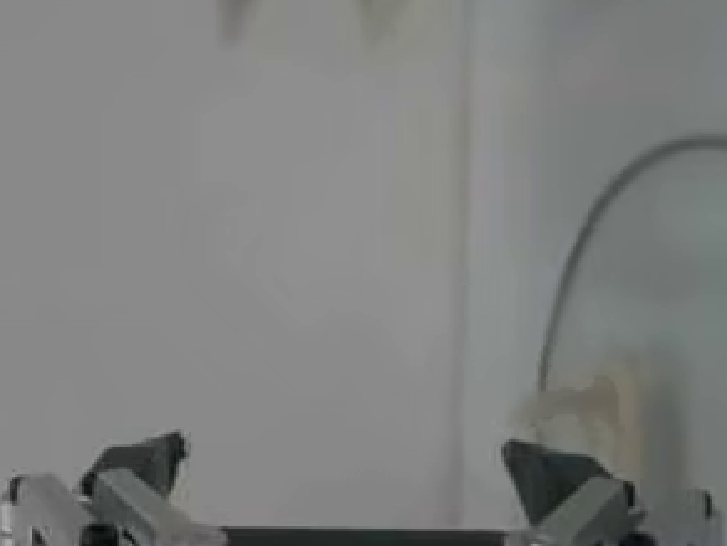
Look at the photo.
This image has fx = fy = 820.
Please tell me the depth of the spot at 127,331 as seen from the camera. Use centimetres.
65.3 cm
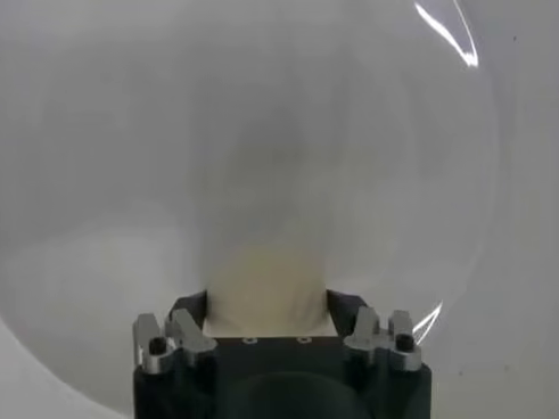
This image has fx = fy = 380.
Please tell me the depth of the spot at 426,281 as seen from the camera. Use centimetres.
26.2 cm
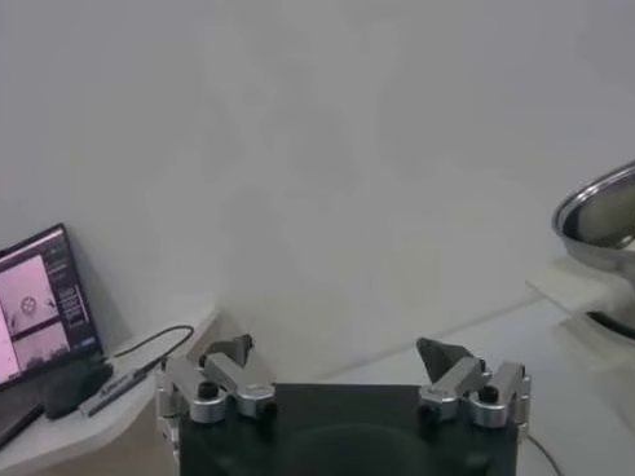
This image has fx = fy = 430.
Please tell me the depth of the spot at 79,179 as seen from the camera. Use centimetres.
81.7 cm
